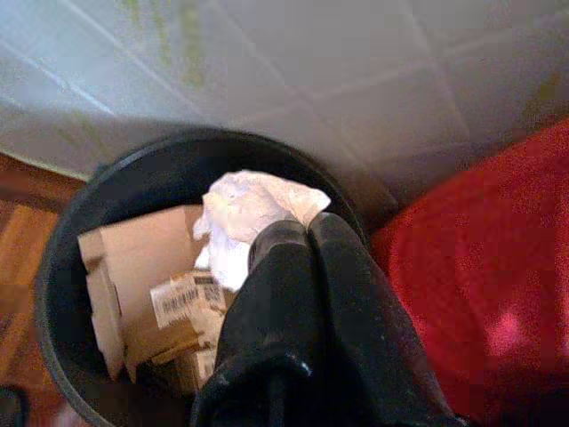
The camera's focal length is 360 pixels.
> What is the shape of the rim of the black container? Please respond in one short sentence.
The rim of the black container is round.
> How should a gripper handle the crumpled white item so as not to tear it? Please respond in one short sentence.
It should be pinched gently and lifted slowly, as it appears thin and soft.
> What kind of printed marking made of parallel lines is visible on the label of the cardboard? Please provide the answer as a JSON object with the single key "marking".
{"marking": "barcode"}
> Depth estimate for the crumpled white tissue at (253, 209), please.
0.120 m
